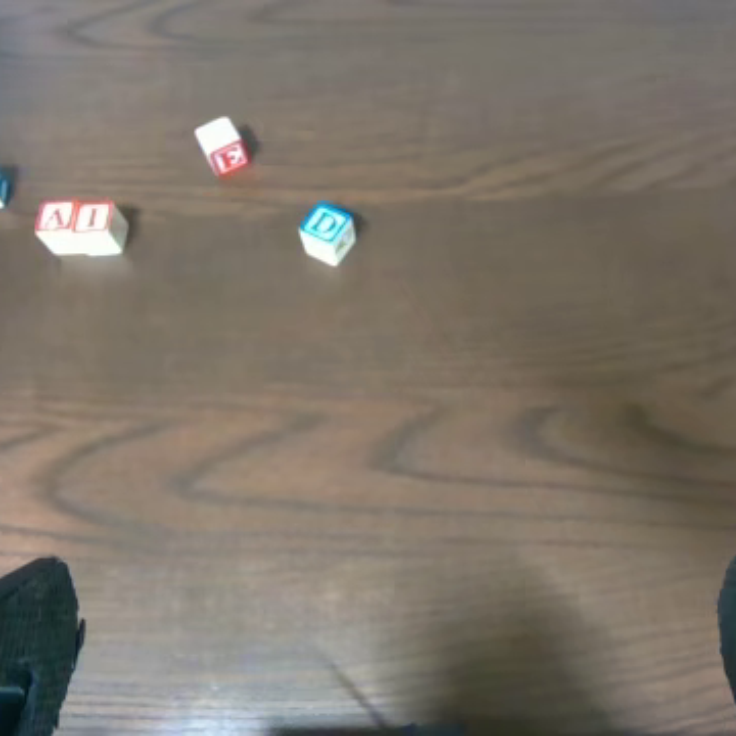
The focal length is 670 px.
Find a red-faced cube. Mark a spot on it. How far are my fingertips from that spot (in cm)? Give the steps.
Where the fingertips would meet: at (387, 608), depth ≈ 9.5 cm
Red-faced cube: at (223, 150), depth ≈ 54.1 cm
Forward = object depth − fingertip depth = 54.1 − 9.5 = 44.6 cm
Right of the fingertips ≈ -13.4 cm
Down from the fingertips ≈ -21.0 cm
Straight-line distance = √(forward² + right² + down²) = √(44.6² + (-13.4)² + (-21.0)²) = 51.1 cm
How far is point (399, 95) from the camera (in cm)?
58.3
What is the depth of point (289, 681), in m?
0.393
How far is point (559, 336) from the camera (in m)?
0.473
